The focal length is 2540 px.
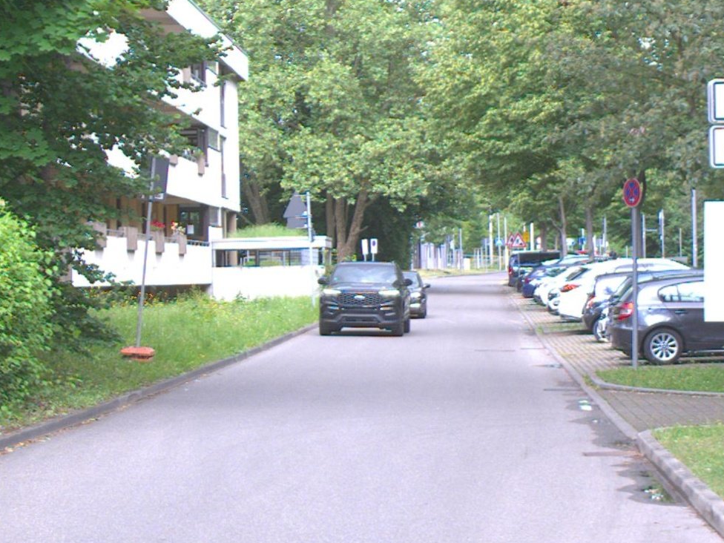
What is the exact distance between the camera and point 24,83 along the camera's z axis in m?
27.9

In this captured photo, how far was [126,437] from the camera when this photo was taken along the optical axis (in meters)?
25.0

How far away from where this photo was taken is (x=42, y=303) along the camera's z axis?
24771 millimetres

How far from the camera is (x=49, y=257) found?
25.8 metres

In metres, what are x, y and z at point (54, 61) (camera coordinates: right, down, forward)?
(-3.30, -2.23, 27.16)

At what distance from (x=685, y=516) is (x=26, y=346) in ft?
28.8

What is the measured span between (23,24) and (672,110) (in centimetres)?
1083

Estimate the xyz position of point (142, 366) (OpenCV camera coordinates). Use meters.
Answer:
(-3.04, 1.31, 35.21)

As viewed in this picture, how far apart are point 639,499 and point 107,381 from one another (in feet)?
45.3

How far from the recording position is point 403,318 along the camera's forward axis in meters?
59.4

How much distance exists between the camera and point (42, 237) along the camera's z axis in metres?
26.0

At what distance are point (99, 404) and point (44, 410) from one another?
248 cm

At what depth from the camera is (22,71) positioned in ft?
97.4

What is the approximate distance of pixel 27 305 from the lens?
962 inches

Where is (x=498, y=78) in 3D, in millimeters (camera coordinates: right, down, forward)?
(3219, -4537, 60359)

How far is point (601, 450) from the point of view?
23.8 m

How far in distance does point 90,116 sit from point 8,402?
5861mm
